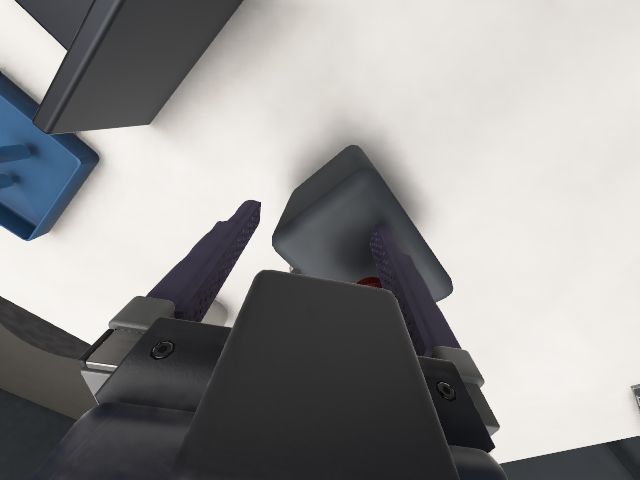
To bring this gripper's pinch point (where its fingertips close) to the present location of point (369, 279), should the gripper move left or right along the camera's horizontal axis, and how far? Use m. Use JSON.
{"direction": "right", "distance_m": 0.036}

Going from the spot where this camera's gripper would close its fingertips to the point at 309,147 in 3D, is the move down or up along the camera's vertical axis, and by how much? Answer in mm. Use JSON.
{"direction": "up", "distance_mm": 93}

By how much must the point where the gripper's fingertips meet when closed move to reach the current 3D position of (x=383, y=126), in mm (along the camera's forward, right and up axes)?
(85, 70, 110)

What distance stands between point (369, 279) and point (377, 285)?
26mm

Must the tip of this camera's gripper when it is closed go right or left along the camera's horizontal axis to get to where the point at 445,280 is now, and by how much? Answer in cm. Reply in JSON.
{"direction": "right", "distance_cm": 10.5}

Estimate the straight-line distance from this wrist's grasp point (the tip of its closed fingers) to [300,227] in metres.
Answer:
0.014

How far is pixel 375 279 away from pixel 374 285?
2.6cm

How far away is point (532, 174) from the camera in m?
0.271

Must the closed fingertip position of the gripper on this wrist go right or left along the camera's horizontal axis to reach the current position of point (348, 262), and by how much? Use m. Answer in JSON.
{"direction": "right", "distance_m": 0.024}

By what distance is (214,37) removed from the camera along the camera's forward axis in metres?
0.219

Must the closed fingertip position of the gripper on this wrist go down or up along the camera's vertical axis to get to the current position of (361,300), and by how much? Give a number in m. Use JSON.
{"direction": "down", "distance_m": 0.024}

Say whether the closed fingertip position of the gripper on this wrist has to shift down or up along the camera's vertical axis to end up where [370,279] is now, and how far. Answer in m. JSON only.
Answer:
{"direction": "down", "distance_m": 0.039}

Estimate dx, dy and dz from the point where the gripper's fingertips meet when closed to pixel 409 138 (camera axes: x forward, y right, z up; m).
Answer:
(0.089, 0.100, 0.099)

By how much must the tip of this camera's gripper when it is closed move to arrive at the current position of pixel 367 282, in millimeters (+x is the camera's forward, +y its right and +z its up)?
(-8, 34, -41)

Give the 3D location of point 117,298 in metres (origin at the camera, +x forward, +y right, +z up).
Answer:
(0.399, -0.344, -0.099)

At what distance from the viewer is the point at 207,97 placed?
0.808 ft

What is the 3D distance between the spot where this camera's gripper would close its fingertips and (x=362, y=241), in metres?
0.037

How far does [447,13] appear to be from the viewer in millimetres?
207

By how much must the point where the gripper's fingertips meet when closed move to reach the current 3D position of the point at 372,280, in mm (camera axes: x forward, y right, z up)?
(-7, 38, -40)
